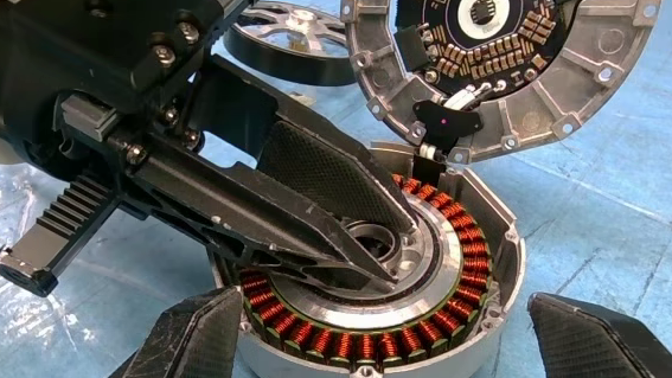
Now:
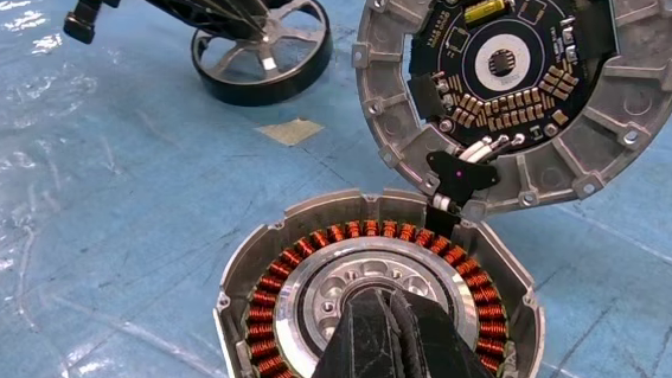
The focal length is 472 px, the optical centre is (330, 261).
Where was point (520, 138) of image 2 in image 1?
[502, 84]
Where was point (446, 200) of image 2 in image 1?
[432, 149]
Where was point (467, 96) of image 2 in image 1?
[451, 46]
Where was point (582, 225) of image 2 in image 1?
[567, 185]
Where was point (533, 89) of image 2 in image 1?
[513, 35]
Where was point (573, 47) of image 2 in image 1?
out of view
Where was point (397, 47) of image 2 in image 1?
[384, 0]
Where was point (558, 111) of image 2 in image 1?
[537, 56]
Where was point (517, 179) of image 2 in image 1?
[499, 124]
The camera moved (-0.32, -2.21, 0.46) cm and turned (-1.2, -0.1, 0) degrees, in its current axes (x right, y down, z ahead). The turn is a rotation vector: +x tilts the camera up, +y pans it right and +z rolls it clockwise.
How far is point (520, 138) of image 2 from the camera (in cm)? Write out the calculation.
In image 1: (502, 84)
Lens distortion: small
Without the rotation = (502, 84) rotated by (1.2, 0.1, 0) degrees = (504, 73)
Parallax in y = 73 - 138 = -65 px
Pixels from centre = 73 - 261 = -188 px
Depth = (focal length × move down - pixels from centre × move ahead) / parallax = (472 × (-2.21) - (-188) × 0.46) / (-65) = (-1043.12 - (-86.48)) / (-65) = -956.64 / (-65) = 14.7 cm
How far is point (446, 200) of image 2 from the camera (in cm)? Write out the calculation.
In image 1: (432, 149)
Lens distortion: small
Without the rotation = (432, 149) rotated by (1.2, 0.1, 0) degrees = (433, 138)
Parallax in y = 138 - 200 = -62 px
Pixels from centre = 138 - 261 = -123 px
Depth = (focal length × move down - pixels from centre × move ahead) / parallax = (472 × (-2.21) - (-123) × 0.46) / (-62) = (-1043.12 - (-56.58)) / (-62) = -986.54 / (-62) = 15.9 cm
